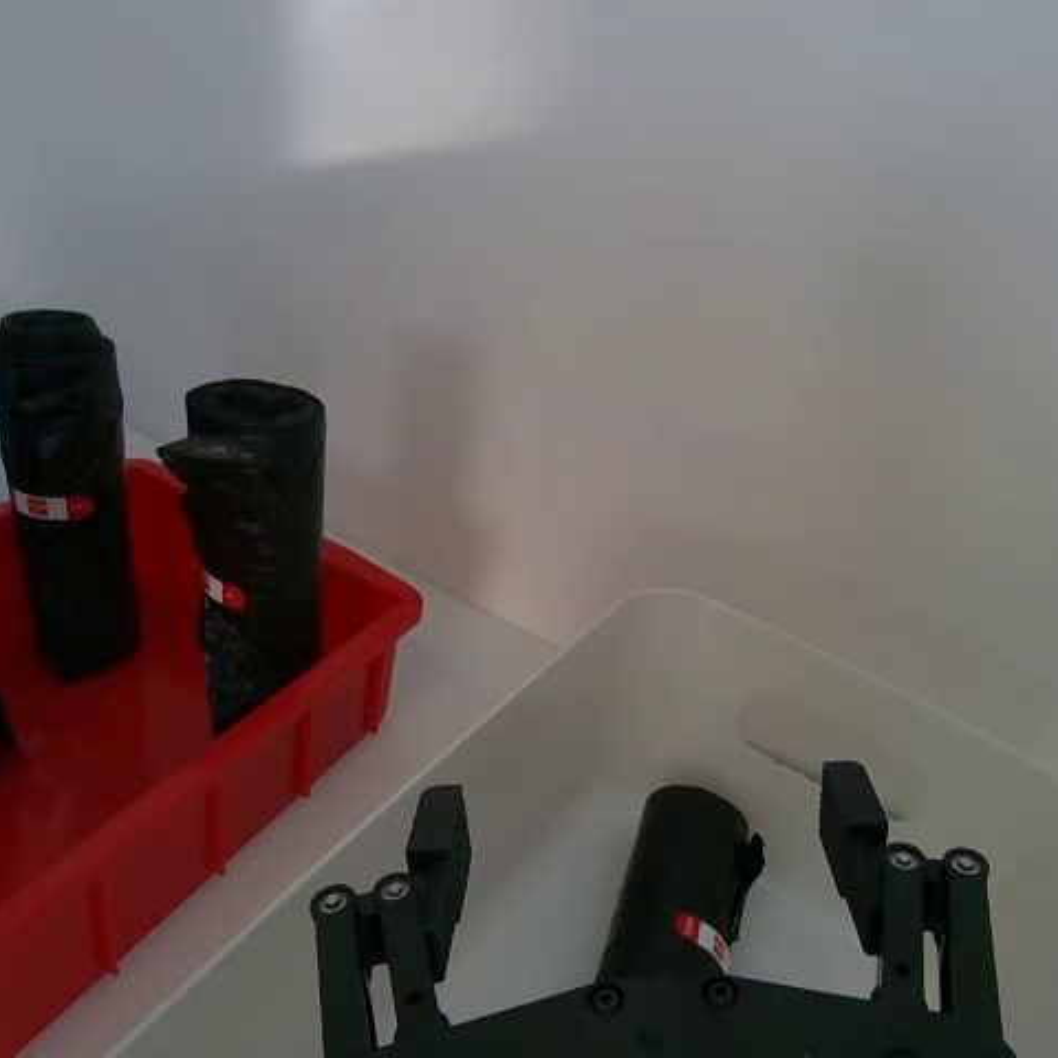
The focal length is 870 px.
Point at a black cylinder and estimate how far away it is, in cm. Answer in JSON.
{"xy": [686, 884], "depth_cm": 32.5}
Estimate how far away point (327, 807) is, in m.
0.366
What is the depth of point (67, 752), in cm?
36.1
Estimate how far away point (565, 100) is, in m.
0.376
